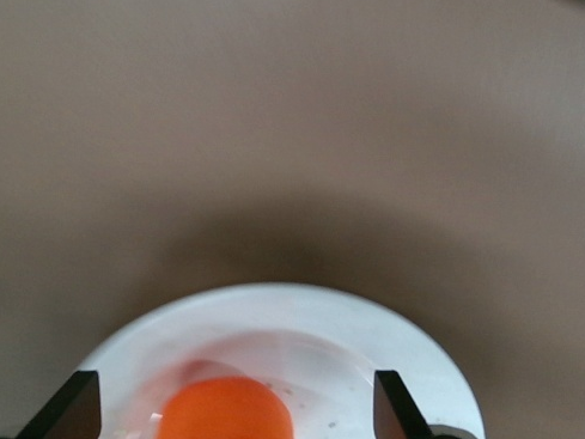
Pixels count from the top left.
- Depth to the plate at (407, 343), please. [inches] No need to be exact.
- Its depth is about 9 in.
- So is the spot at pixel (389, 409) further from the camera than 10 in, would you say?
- no
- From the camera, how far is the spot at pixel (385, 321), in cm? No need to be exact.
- 23 cm, roughly.
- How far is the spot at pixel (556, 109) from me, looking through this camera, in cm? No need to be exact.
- Approximately 24 cm.
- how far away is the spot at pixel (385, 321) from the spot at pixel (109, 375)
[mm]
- Roughly 139 mm.
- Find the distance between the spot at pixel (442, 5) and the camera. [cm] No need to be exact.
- The camera is 22 cm from the spot at pixel (442, 5).
